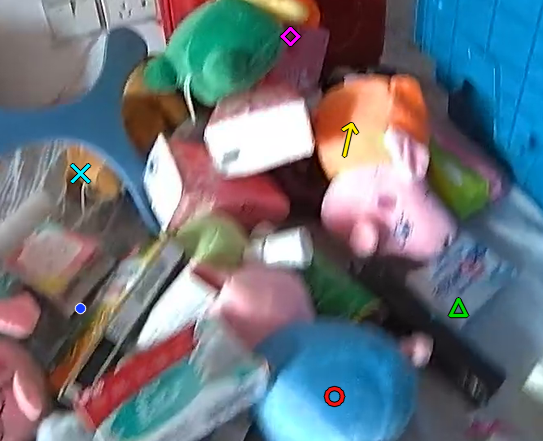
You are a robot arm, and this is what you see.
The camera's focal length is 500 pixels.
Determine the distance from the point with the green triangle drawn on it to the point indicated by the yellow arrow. approximately 0.195 metres
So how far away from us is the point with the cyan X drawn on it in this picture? approximately 0.527 metres
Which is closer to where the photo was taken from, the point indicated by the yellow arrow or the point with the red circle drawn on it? the point with the red circle drawn on it
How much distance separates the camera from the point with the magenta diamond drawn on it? approximately 0.550 metres
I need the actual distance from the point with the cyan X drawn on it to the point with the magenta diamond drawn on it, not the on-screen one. approximately 0.277 metres
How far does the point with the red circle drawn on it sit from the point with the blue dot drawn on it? approximately 0.257 metres
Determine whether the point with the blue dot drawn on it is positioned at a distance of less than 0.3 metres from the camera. nope
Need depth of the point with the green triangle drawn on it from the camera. approximately 0.410 metres
